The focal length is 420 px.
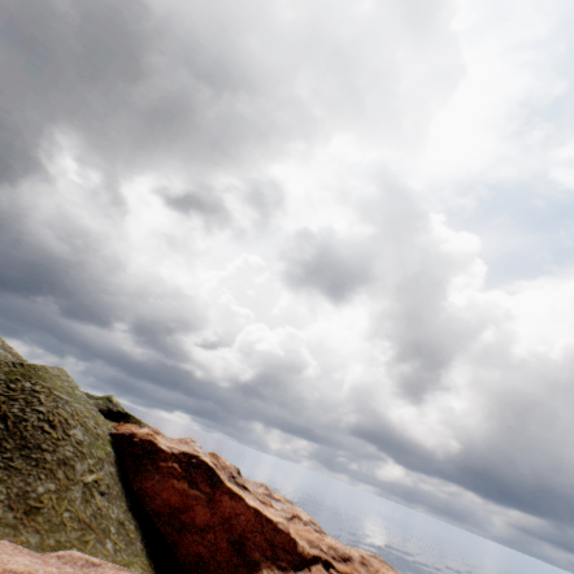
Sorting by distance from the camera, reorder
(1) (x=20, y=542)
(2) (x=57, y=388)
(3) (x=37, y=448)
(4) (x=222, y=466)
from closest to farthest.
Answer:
(1) (x=20, y=542) → (3) (x=37, y=448) → (2) (x=57, y=388) → (4) (x=222, y=466)

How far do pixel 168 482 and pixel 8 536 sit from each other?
16.5 metres

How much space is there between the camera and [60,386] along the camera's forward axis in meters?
42.5

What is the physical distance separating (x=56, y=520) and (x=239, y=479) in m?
33.8

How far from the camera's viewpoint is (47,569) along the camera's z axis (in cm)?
2246

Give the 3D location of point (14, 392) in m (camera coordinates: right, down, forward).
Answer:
(-23.92, 9.48, 36.56)

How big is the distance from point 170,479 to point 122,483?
15.0ft

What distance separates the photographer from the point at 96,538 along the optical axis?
3021 centimetres

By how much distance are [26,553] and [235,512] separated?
2099cm

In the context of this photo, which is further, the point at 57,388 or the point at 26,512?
the point at 57,388

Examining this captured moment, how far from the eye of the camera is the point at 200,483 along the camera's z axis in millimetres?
41340

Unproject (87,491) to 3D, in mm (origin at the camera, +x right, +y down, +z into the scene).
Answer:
(-16209, 16791, 33350)

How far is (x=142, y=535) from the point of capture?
3495 cm

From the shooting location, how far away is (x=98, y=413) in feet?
142

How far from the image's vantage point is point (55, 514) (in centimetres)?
2910

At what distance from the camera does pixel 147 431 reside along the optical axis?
150 ft

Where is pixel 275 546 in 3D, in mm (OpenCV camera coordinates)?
(-1137, 27063, 41965)

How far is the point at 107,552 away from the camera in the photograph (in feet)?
97.8

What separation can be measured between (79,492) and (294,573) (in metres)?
23.2

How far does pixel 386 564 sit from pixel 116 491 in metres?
39.3

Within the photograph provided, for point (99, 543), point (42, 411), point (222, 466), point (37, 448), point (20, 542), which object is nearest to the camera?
point (20, 542)

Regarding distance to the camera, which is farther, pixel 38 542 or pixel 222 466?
pixel 222 466

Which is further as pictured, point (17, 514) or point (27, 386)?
point (27, 386)
